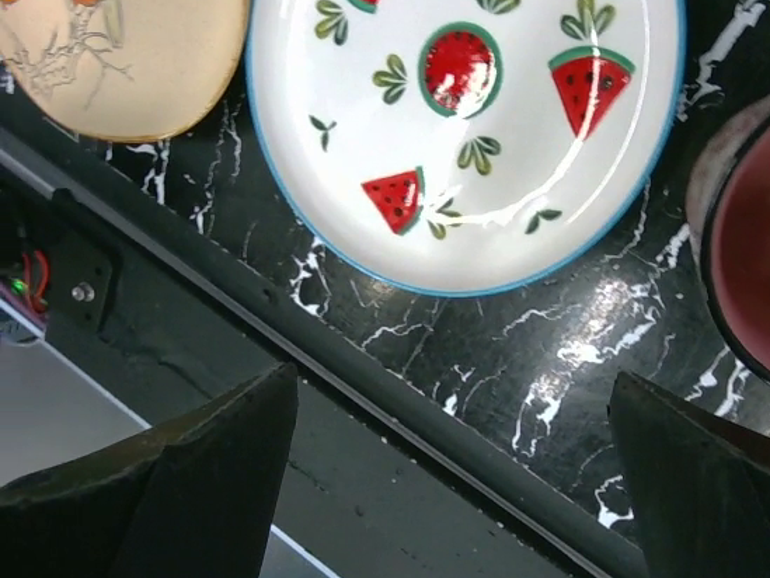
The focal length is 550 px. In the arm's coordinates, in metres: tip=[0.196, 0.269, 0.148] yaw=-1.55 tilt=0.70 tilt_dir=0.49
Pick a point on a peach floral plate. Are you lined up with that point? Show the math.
Peach floral plate: pixel (122, 49)
Where the gripper would land if lowered straight down: (549, 279)
Offset right in the picture ≈ -0.248 m
Offset up in the picture ≈ 0.123 m
Picture right, in the arm's axes = (cos(yaw), sin(yaw)) = (cos(-1.55), sin(-1.55)) = (0.021, -1.000)
Picture up, in the arm's axes = (-sin(yaw), cos(yaw)) = (1.000, 0.021)
Move = offset right · picture right + offset up · picture up = -0.248 · (0.021, -1.000) + 0.123 · (1.000, 0.021) = (0.118, 0.251) m
Target = tip + move = (0.196, 0.269) + (0.118, 0.251) = (0.314, 0.520) m
Length of the move = √(0.118² + 0.251²) = 0.277 m
Lined up (within 0.02 m)? 0.277 ≥ 0.02, so no
